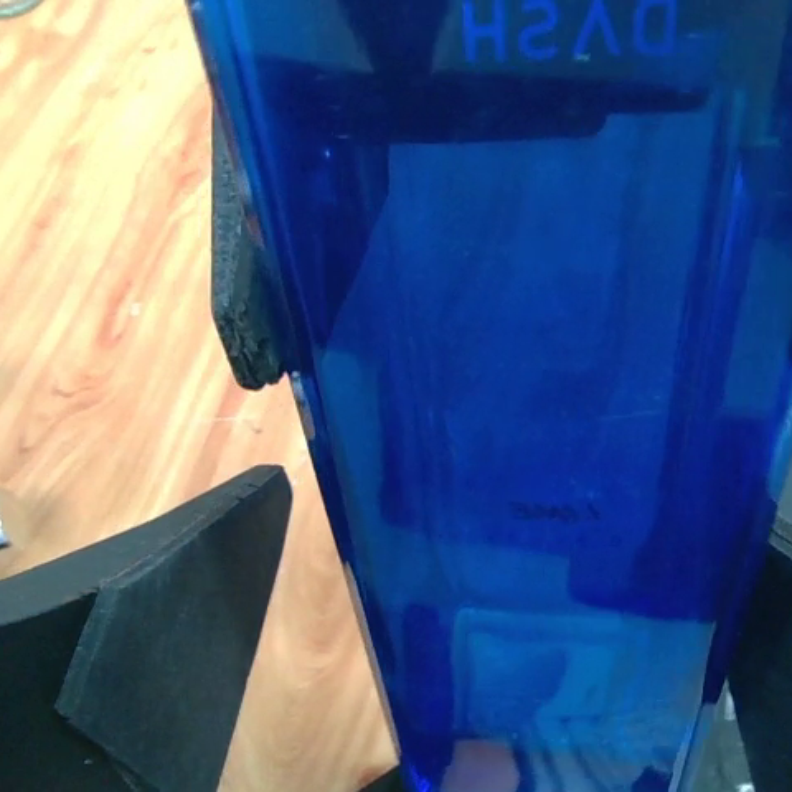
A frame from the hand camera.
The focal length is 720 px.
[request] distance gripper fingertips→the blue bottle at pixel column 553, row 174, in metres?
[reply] roughly 0.092 m
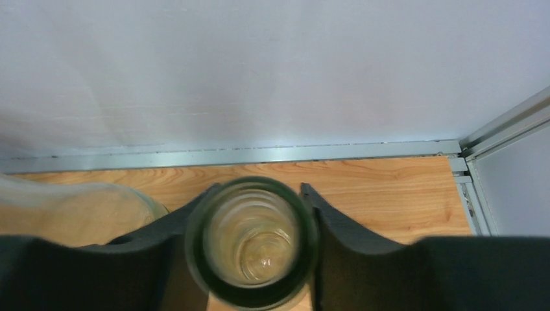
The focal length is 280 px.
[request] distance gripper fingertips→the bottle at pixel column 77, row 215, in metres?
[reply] roughly 0.314 m
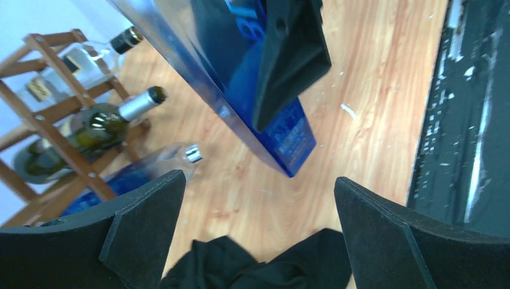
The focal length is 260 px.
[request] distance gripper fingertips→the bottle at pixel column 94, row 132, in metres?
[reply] roughly 0.356 m
